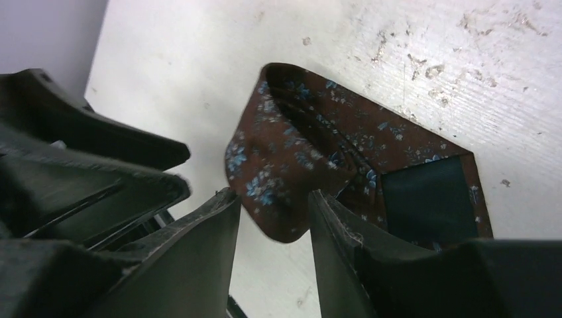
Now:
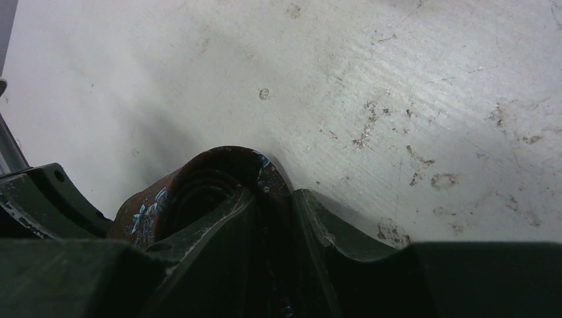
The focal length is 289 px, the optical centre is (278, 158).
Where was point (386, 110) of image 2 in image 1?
[392, 34]
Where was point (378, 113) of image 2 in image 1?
[387, 37]
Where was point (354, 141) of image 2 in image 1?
[372, 59]
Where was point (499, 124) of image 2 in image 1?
[466, 27]
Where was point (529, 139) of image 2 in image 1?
[485, 32]
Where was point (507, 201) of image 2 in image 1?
[475, 75]
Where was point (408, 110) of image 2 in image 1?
[407, 31]
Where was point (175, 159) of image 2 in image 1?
[240, 102]
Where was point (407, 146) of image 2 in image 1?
[408, 54]
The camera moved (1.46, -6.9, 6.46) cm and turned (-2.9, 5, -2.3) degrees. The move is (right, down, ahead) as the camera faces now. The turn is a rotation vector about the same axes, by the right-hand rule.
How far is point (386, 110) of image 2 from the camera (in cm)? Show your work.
In image 1: (392, 34)
Lens distortion: small
Without the rotation = (392, 34) rotated by (2.9, -5, 2.3) degrees = (371, 25)
Shift in y = 25 − 110 = -85 px
Pixels from centre = 25 − 158 = -133 px
Depth = (focal length × move down − pixels from centre × move ahead) ÷ shift = (289 × (-6.9) − (-133) × 6.46) ÷ (-85) = (-1994.1 − (-859.18)) ÷ (-85) = -1134.92 ÷ (-85) = 13.4 cm
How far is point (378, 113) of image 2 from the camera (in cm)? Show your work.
In image 1: (387, 37)
Lens distortion: small
Without the rotation = (387, 37) rotated by (2.9, -5, 2.3) degrees = (366, 27)
Shift in y = 27 − 113 = -86 px
Pixels from centre = 27 − 158 = -131 px
Depth = (focal length × move down − pixels from centre × move ahead) ÷ shift = (289 × (-6.9) − (-131) × 6.46) ÷ (-86) = (-1994.1 − (-846.26)) ÷ (-86) = -1147.84 ÷ (-86) = 13.3 cm
